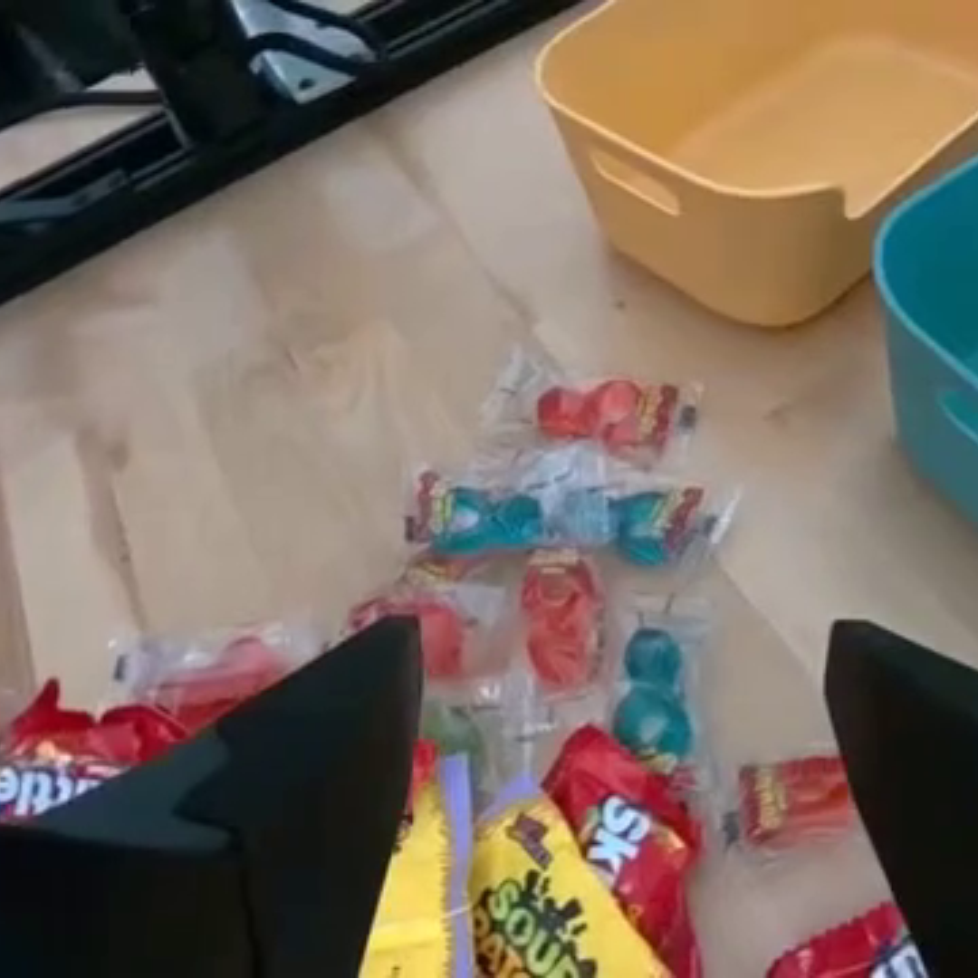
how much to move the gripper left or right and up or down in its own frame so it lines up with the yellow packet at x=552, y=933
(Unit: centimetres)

left by 1, down by 13

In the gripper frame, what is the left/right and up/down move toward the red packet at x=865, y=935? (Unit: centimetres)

right by 7, down by 13

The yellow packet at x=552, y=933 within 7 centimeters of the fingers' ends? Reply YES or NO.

NO

